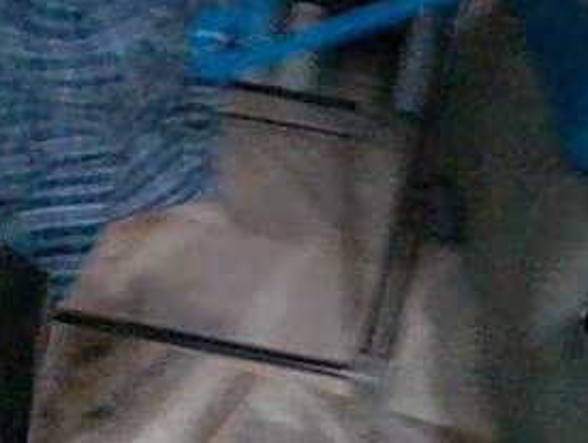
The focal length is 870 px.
> Depth check: which is nearer the camera, the spot at pixel [99, 172] or the spot at pixel [311, 420]?
The spot at pixel [99, 172]
> Depth check: which is nearer the camera, the spot at pixel [435, 364] or the spot at pixel [73, 73]?
The spot at pixel [73, 73]
> Depth check: which is nearer the camera, the spot at pixel [140, 396] or the spot at pixel [84, 86]?
The spot at pixel [84, 86]
> Depth reading at the spot at pixel [176, 414]?
About 104.1 cm
> In the actual world, the spot at pixel [176, 414] is how far from the spot at pixel [435, 364]?
About 35.1 cm
